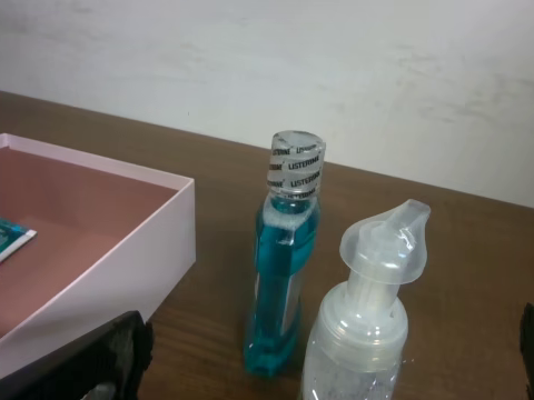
(1) As a diptych made by cutting this image in two, which panel omits the box at [104, 262], right or left?
Solution: right
(2) Suppose a toy car drives from the box at [104, 262] straight to the photo's left side. Does it have to cross the middle of the photo?
Solution: no
(3) Sorting items by how far they are from the camera, farthest first, does the silvery green tube at [7, 237] come after the mouthwash bottle at [289, 212]?
Solution: no
(4) Suppose someone insists the mouthwash bottle at [289, 212] is not closer to the camera than the silvery green tube at [7, 237]. Are they wrong or right?
Solution: wrong
